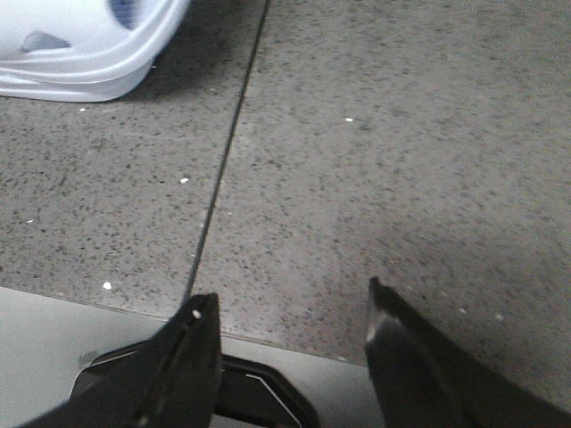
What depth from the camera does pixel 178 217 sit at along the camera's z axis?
277mm

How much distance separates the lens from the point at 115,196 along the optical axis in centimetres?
28.4

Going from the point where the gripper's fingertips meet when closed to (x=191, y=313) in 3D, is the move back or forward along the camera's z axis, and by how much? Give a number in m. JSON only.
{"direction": "back", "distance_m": 0.017}

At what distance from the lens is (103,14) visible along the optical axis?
23.0 cm

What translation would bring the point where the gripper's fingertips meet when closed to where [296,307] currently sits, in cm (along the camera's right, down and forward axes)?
(0.5, 2.9, 14.2)

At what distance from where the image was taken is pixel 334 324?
0.26m

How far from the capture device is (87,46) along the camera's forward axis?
23.8cm

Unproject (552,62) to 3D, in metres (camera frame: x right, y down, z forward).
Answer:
(0.171, -0.089, 0.281)

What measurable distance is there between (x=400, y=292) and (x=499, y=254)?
0.06 meters

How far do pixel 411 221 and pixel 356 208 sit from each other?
3.4 centimetres

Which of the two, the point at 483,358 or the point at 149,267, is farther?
the point at 149,267

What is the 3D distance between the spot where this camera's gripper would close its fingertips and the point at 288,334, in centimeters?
14.6

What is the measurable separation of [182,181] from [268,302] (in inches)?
3.73

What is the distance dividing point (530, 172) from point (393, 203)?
0.08 m

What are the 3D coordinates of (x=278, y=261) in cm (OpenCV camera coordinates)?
(-0.2, 3.5, 26.5)

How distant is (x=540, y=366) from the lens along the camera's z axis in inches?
9.43

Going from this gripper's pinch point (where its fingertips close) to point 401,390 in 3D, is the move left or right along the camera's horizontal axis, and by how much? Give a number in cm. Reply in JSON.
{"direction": "right", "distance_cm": 2.2}

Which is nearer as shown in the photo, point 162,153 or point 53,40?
point 53,40

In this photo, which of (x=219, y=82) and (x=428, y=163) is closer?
(x=428, y=163)

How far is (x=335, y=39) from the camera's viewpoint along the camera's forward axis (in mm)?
298

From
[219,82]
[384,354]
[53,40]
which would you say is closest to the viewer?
[384,354]

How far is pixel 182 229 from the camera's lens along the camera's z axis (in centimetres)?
27.5

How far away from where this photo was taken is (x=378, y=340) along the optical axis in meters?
0.11

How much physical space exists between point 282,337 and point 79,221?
14.8 cm

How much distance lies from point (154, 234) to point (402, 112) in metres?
0.17

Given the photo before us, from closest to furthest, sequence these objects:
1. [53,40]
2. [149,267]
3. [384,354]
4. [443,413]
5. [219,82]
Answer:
1. [443,413]
2. [384,354]
3. [53,40]
4. [149,267]
5. [219,82]

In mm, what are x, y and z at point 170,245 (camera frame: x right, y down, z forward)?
(-70, 26, 273)
